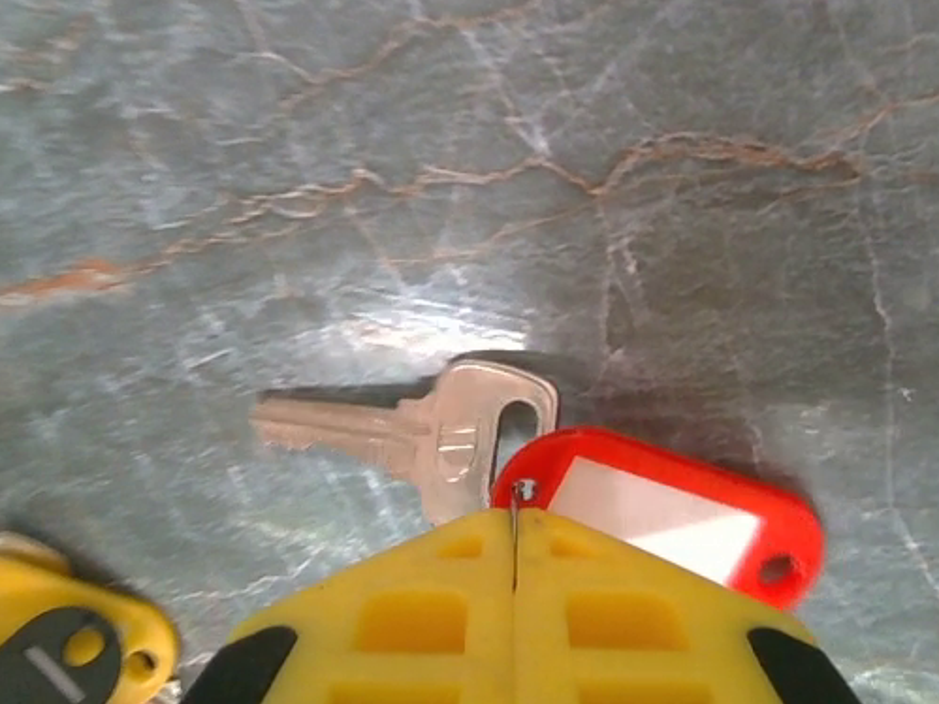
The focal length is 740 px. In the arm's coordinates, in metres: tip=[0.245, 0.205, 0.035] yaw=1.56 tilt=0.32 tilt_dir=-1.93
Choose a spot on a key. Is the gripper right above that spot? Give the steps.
Key: at (414, 435)
Where the gripper would land: (551, 479)
Offset right in the image: about -0.022 m
Offset up in the image: about 0.003 m
Image right, in the arm's axes = (cos(yaw), sin(yaw)) = (cos(1.56), sin(1.56)) = (0.011, 1.000)
Image up, in the arm's axes = (-sin(yaw), cos(yaw)) = (-1.000, 0.011)
Move = offset right * image right + offset up * image up = -0.022 * (0.011, 1.000) + 0.003 * (-1.000, 0.011) = (-0.003, -0.022) m
New position = tip + move = (0.245, 0.205) + (-0.003, -0.022) = (0.242, 0.183) m
Distance to move = sqrt((-0.003)^2 + (-0.022)^2) = 0.022 m
Lined up (within 0.02 m)? 0.022 >= 0.02, so no
